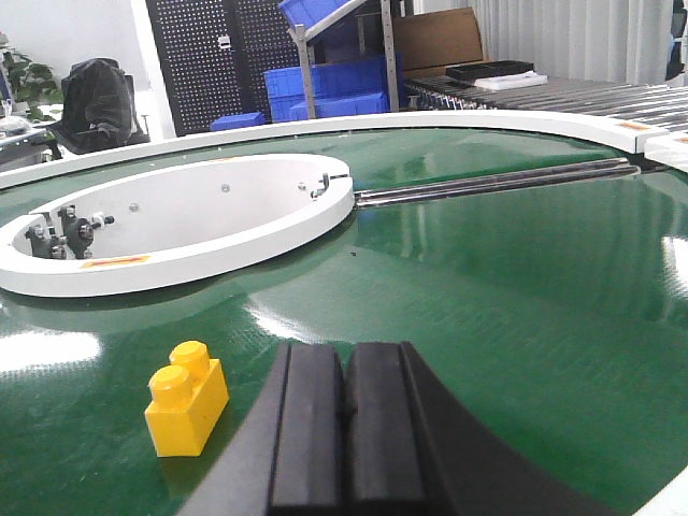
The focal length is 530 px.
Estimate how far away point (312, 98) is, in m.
2.515
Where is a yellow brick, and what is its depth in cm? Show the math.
Position in the image: (185, 399)
Edge pixels: (187, 341), (187, 456)
Apparent size = 456 - 341 = 115 px
True size ≈ 7.8 cm
Depth = focal length * true size / apparent size = 530 * 7.8 / 115 = 35.9 cm
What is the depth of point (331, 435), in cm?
8.6
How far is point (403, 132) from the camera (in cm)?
149.6
